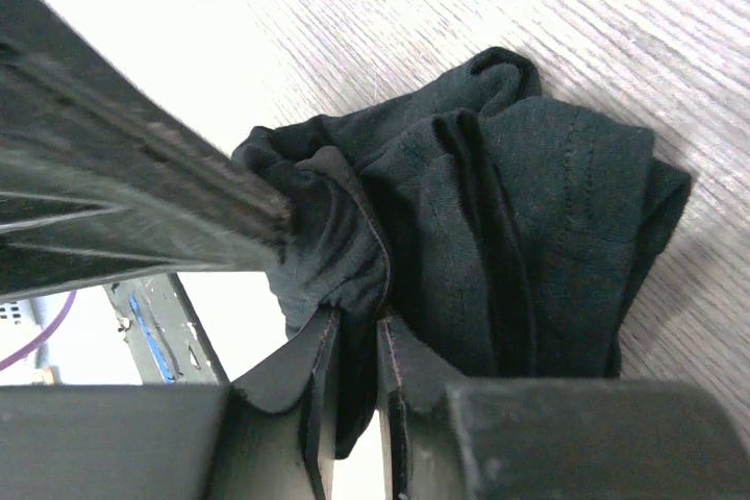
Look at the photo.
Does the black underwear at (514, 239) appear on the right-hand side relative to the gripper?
Yes.

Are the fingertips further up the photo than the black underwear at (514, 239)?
No.

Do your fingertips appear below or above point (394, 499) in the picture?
Above.

